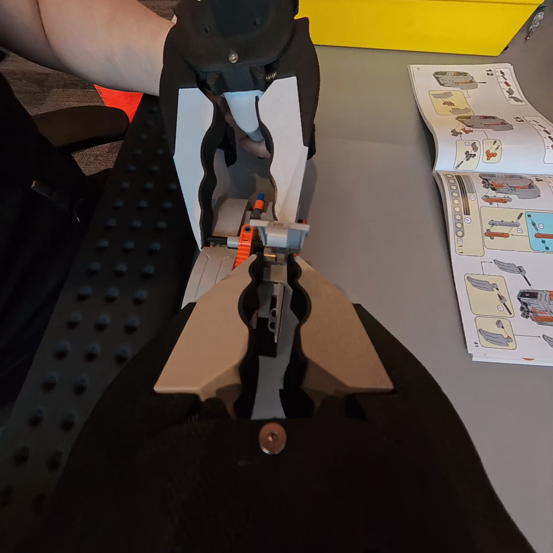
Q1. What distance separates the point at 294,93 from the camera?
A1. 13.8 cm

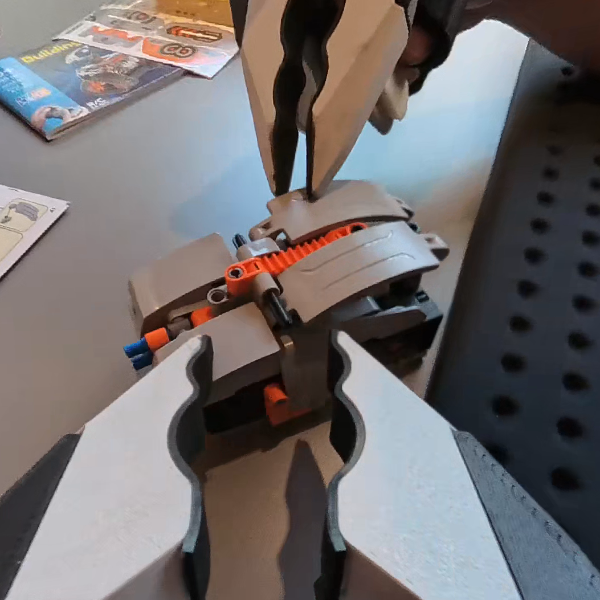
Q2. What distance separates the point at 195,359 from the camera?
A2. 11.6 cm

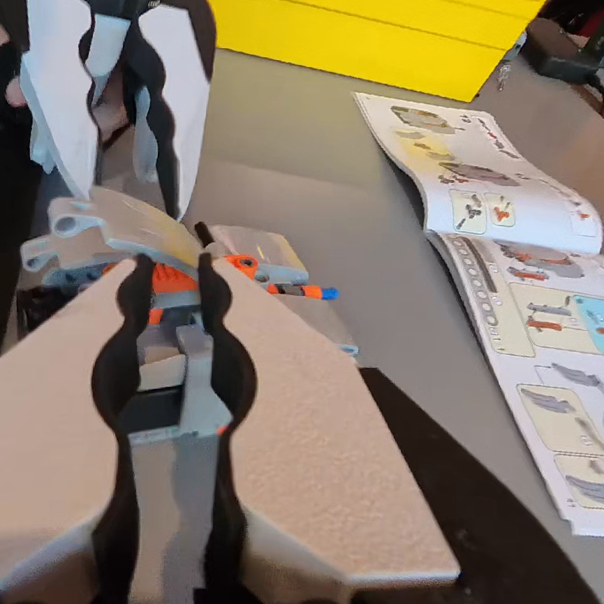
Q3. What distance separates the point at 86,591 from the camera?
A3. 6.7 cm

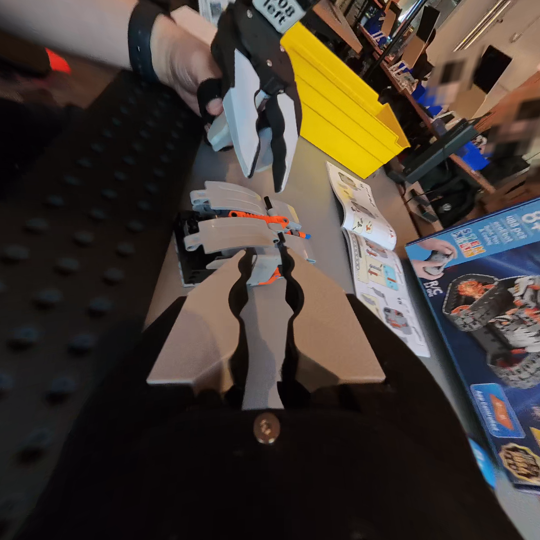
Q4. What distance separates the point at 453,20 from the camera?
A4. 489.4 cm

